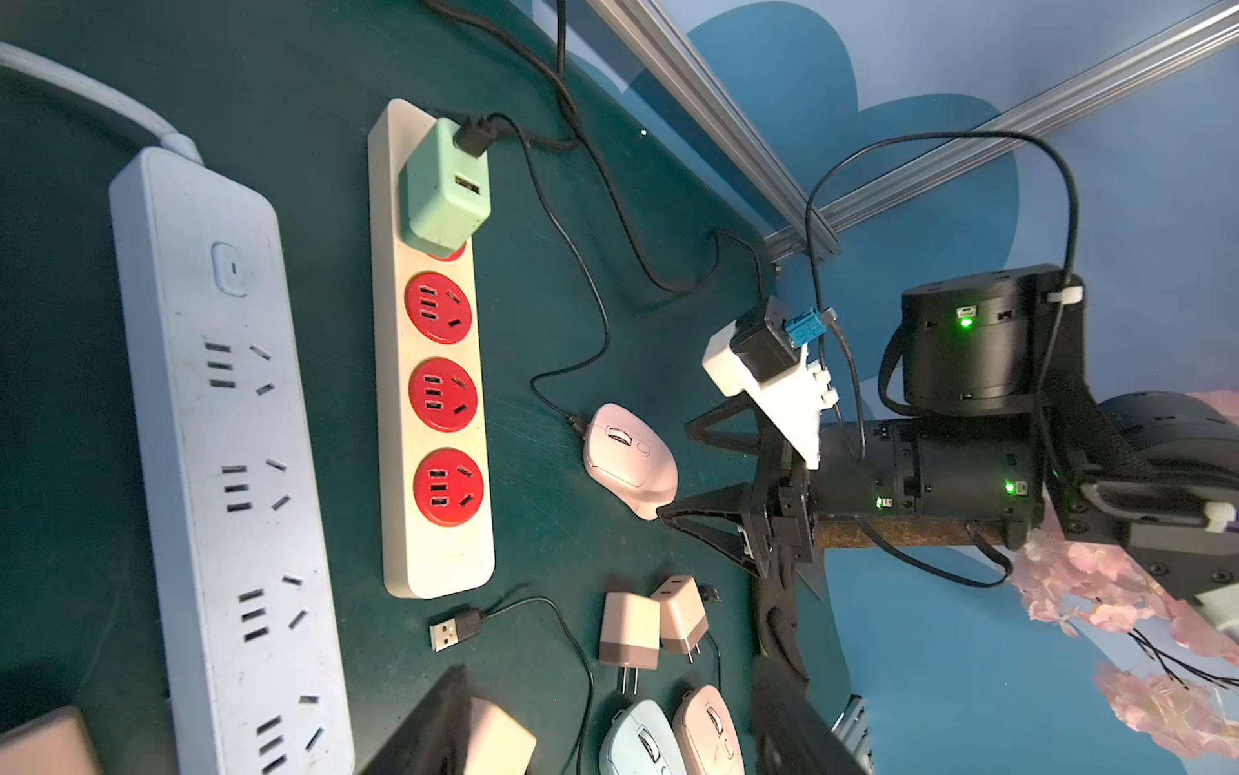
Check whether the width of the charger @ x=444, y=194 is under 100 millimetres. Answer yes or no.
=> Yes.
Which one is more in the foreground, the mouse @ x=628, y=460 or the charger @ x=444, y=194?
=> The charger.
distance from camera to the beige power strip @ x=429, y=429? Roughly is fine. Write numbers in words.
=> Two hundred nine millimetres.
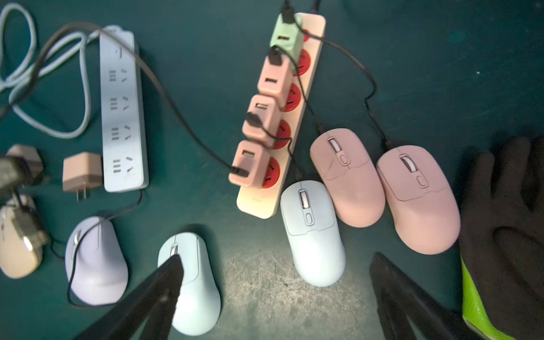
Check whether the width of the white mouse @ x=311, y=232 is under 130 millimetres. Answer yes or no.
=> Yes.
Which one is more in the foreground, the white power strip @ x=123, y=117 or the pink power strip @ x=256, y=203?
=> The pink power strip.
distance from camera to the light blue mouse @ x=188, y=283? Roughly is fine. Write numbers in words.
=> Two hundred seventeen millimetres.
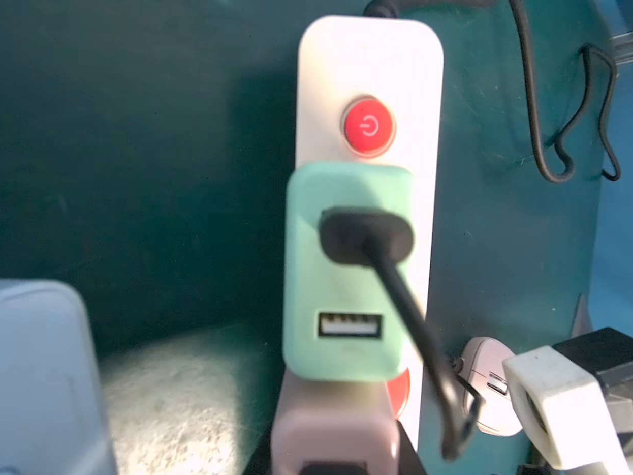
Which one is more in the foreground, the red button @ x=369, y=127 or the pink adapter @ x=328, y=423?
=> The pink adapter.
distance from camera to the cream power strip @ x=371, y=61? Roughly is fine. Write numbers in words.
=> Ninety-five millimetres.
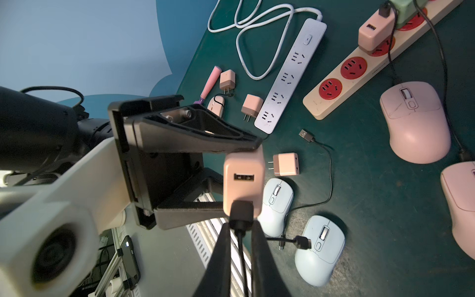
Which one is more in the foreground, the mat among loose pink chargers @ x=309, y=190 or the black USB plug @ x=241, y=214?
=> The black USB plug.
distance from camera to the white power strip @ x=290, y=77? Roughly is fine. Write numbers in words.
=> Three hundred forty-one millimetres.
